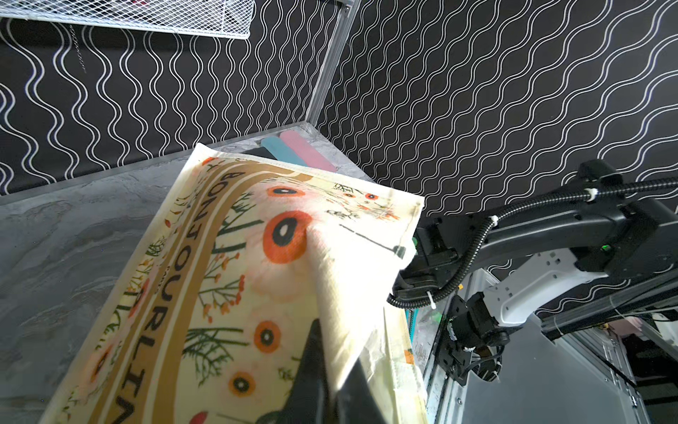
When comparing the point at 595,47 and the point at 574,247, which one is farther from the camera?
the point at 595,47

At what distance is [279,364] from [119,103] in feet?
1.88

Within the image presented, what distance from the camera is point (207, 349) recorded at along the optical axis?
113 millimetres

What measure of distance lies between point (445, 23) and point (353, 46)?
0.935ft

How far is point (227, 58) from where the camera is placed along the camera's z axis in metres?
0.56

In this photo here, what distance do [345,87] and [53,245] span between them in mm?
804

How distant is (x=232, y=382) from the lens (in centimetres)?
10.4

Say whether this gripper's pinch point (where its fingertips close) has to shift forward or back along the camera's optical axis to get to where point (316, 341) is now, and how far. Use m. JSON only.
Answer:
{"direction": "back", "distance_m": 0.018}

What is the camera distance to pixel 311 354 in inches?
2.88

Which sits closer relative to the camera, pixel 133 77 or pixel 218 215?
pixel 218 215

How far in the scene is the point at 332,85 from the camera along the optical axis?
870 millimetres

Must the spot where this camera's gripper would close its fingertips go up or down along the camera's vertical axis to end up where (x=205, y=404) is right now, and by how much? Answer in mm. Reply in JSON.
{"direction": "down", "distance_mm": 33}

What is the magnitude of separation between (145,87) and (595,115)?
0.92 metres

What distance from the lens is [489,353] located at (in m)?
0.47

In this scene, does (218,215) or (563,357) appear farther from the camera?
(563,357)

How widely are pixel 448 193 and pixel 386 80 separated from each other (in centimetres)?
38.3

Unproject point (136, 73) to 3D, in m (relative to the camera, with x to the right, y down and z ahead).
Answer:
(-0.371, -0.222, 0.444)

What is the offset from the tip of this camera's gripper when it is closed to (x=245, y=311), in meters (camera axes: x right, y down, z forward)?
(-0.044, 0.001, 0.021)

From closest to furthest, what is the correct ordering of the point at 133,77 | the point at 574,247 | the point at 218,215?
the point at 218,215, the point at 574,247, the point at 133,77

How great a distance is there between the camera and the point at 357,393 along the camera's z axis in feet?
0.20

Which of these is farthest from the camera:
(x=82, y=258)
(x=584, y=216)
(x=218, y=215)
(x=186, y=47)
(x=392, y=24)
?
(x=392, y=24)

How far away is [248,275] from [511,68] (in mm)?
701

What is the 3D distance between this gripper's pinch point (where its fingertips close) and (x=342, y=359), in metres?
0.03

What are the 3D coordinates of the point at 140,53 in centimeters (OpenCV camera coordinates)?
(-35.3, -25.0, 43.1)

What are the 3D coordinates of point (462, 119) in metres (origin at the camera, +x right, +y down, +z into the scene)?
(0.350, -0.206, 0.646)

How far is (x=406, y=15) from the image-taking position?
0.65 m

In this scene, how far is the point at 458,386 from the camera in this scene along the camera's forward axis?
0.48 meters
